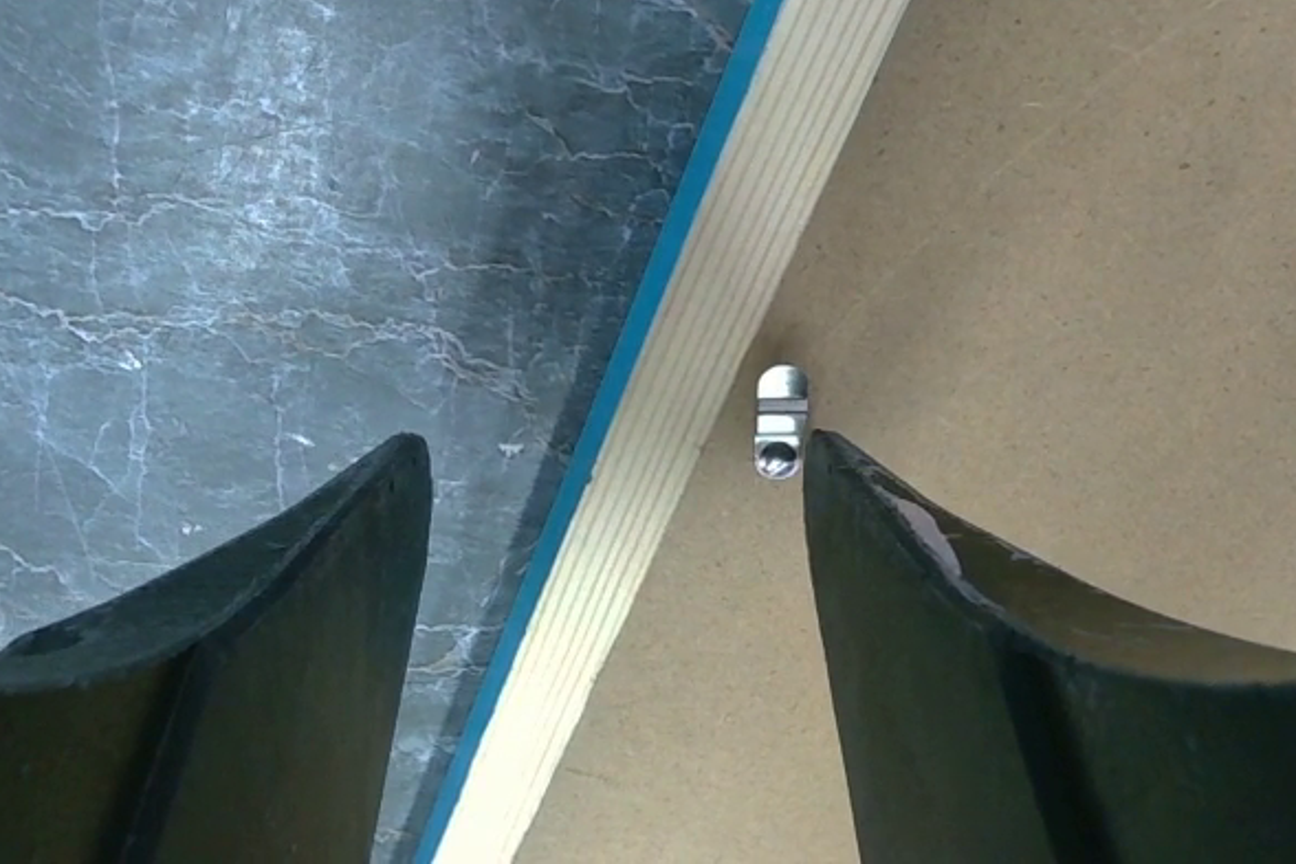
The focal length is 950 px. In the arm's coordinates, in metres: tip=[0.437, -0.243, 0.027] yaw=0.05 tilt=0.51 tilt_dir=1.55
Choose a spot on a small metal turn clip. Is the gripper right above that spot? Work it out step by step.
Small metal turn clip: pixel (780, 423)
Spot straight below the gripper: (612, 453)
Error right in the image ≈ 0.026 m
Error up in the image ≈ 0.004 m
Image right, in the arm's axes = (cos(yaw), sin(yaw)) = (cos(0.05), sin(0.05)) = (0.999, 0.050)
Image up, in the arm's axes = (-sin(yaw), cos(yaw)) = (-0.050, 0.999)
Move = error right * image right + error up * image up = 0.026 * (0.999, 0.050) + 0.004 * (-0.050, 0.999) = (0.026, 0.005) m
Goal = tip + move = (0.437, -0.243) + (0.026, 0.005) = (0.463, -0.238) m
Distance to move = sqrt(0.026^2 + 0.005^2) = 0.026 m
Lined up (within 0.02 m)? 0.026 >= 0.02, so no
